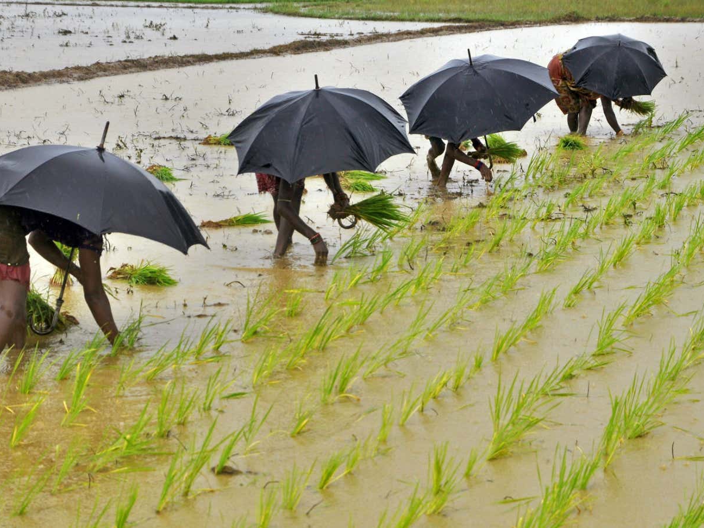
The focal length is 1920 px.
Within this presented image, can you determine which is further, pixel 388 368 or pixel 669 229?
pixel 669 229

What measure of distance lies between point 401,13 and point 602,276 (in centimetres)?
4081

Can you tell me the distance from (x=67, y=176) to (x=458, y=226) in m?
5.44

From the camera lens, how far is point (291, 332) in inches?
356

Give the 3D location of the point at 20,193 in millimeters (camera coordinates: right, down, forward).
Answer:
(-1242, -265, 7173)

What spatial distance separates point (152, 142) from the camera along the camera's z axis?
60.3 feet

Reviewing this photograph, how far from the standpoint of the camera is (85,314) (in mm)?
9387

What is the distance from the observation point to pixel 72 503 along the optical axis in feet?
19.0

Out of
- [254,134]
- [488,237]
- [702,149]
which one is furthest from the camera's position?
[702,149]

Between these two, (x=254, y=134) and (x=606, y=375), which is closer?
(x=606, y=375)

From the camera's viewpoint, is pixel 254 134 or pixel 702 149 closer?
pixel 254 134

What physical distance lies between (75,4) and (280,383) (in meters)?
47.7

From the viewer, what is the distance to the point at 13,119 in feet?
66.1

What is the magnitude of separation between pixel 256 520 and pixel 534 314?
3.45 metres

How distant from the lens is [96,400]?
290 inches

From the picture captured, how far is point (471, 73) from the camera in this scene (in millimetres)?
14086

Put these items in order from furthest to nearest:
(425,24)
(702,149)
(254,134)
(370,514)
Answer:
(425,24), (702,149), (254,134), (370,514)

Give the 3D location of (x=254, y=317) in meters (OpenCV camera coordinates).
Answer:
(-0.48, 0.26, 9.38)

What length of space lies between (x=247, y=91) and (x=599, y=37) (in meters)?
7.38

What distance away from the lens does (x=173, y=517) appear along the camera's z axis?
18.7 ft

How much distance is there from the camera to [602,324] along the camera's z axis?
9112 millimetres

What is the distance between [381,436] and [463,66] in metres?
8.02

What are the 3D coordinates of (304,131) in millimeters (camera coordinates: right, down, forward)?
(-255, -708, 10225)
